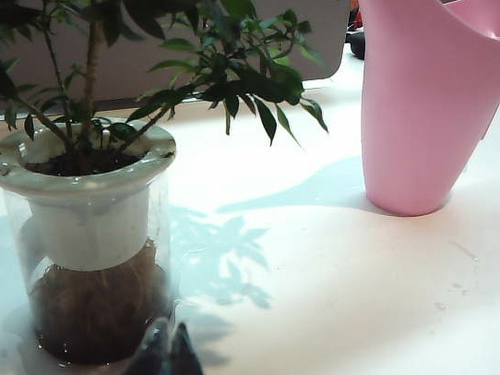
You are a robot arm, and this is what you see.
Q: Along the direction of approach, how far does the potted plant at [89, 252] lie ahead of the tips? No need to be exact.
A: 13 cm
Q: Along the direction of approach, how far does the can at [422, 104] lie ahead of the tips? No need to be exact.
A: 29 cm
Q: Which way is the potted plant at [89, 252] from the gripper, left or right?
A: left
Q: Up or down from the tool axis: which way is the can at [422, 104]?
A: down
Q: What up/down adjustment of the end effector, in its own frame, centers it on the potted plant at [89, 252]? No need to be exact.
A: 8 cm down
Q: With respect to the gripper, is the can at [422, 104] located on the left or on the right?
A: right
